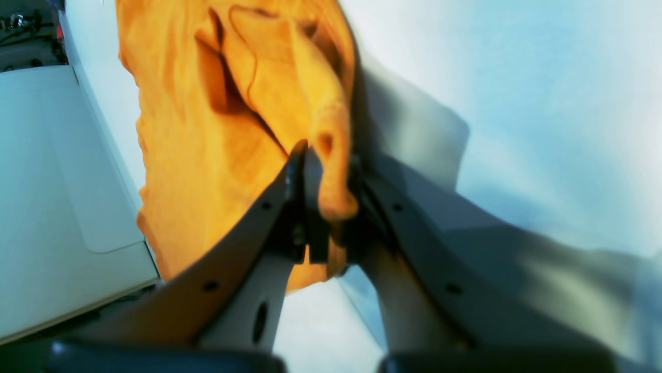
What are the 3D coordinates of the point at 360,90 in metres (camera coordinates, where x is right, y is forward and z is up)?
(0.010, 0.099, 0.033)

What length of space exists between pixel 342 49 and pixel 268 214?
0.062 m

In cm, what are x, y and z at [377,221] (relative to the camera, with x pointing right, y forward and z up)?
(1.3, 8.2, -1.0)

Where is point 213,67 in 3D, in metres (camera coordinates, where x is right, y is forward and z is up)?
(-0.062, 0.147, 0.062)

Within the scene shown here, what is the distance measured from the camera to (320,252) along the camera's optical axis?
0.096 metres

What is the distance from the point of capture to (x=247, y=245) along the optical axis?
0.226ft

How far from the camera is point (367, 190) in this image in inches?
3.62

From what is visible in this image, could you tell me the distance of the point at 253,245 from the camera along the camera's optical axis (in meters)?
0.069

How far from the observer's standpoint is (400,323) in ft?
0.237

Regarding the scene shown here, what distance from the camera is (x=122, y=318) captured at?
0.049m

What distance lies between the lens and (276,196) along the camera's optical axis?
0.292 feet

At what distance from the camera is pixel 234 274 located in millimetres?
60

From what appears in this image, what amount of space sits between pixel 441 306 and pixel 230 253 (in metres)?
0.047

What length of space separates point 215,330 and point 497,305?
0.052m

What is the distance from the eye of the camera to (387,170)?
10.2cm
